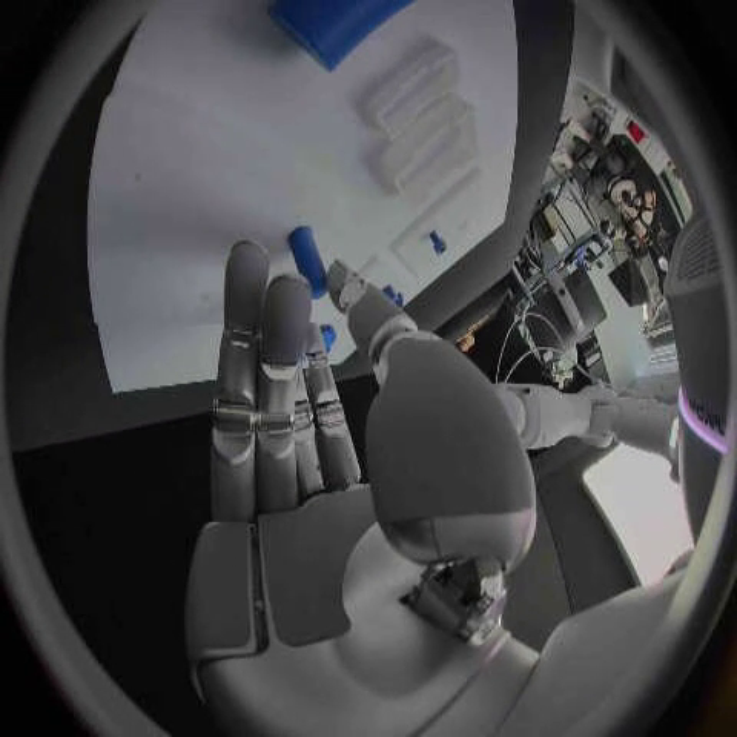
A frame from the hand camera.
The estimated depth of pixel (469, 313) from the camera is 133 centimetres.
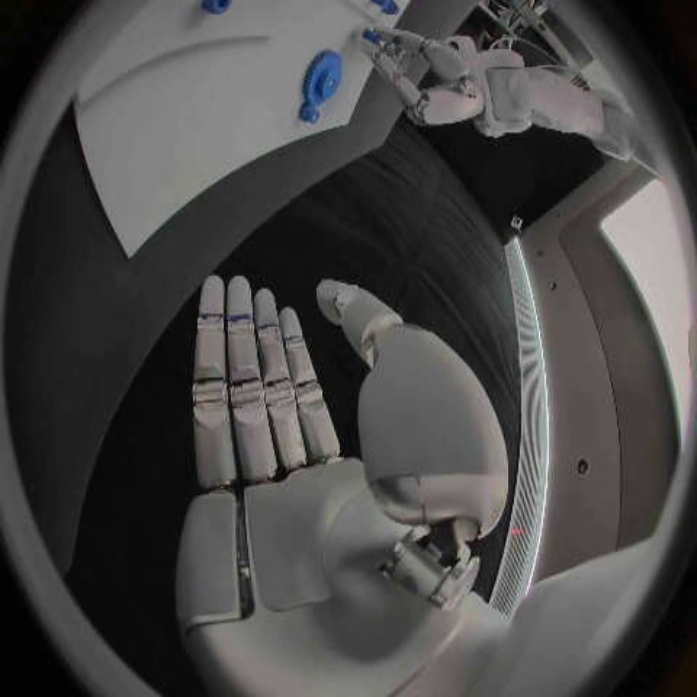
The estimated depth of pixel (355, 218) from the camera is 82 centimetres.
